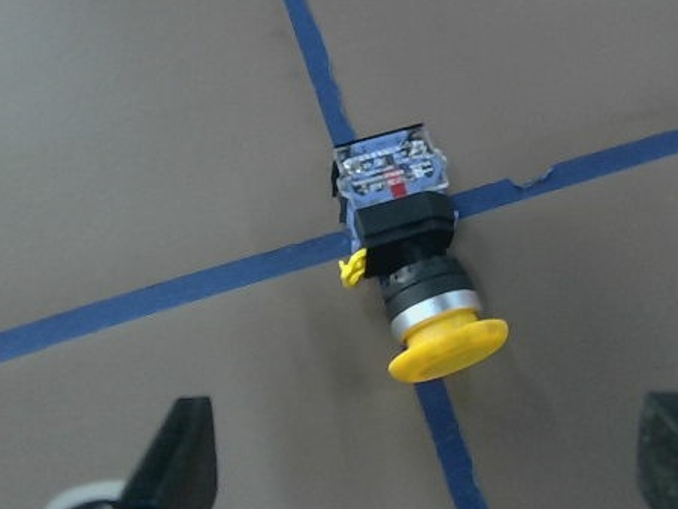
Report the point-to-point distance between the point at (666, 334) and the button seen at (407, 271). No need to be exact.
Approximately 4 inches.
Camera-to-button seen at (407, 271) range? No need to be exact.
Approximately 8 inches.
What distance is the point at (450, 47) from the camera at? No need to be exact.
Approximately 11 inches.
Find the distance between the point at (666, 334) and the camera. No need to be exact.
Approximately 9 inches.
